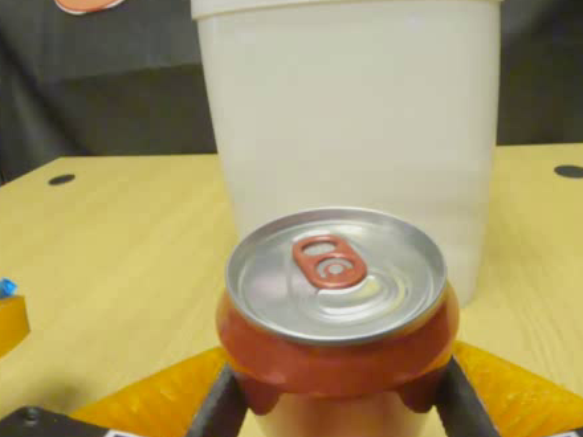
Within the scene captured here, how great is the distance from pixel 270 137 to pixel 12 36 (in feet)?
3.00

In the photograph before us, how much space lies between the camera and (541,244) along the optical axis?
36.1 cm

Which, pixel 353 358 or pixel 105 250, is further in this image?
pixel 105 250

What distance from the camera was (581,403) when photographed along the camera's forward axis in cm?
8.4

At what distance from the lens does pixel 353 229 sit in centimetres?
11.7

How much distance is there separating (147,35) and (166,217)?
0.44 m

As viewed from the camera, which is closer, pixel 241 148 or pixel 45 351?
pixel 241 148

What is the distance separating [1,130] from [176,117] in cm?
53.8

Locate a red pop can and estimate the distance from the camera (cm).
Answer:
(337, 335), 9.1 cm

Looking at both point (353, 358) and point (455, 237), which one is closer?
point (353, 358)

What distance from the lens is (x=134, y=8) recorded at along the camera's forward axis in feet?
2.27

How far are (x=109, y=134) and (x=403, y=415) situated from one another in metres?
0.88

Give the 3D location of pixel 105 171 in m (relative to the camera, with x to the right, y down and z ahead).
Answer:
(-0.357, -0.090, 0.752)

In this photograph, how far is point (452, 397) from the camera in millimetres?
108

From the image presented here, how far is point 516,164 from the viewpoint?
55.7 centimetres

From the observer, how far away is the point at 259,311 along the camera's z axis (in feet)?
0.33

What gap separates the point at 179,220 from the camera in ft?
1.70

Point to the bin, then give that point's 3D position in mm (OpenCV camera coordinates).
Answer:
(351,97), at (34, -79, 234)

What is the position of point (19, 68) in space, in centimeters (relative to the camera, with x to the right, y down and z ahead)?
(-66.4, -36.5, 79.4)
